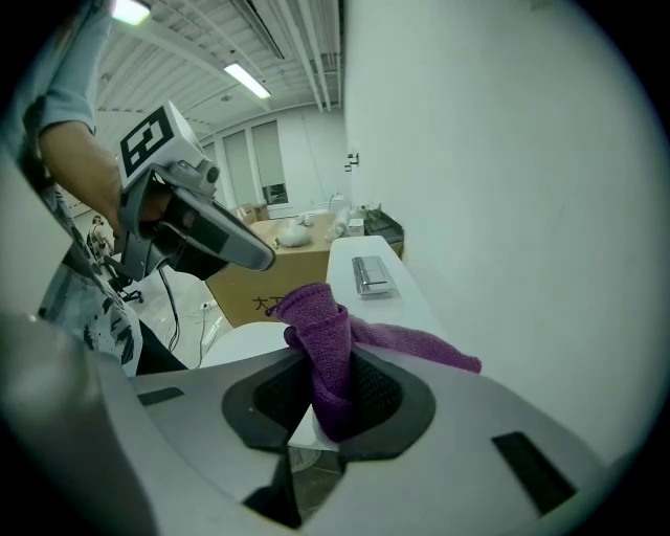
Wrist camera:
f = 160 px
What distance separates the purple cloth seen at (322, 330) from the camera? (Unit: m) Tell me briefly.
Depth: 0.09 m.
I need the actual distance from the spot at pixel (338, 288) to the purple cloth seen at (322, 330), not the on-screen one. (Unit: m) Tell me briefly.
Straight line: 0.12 m.
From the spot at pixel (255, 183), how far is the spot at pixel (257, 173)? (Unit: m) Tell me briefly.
Somewhere around 0.27 m.
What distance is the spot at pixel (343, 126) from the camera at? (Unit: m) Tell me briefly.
Approximately 2.87 m.
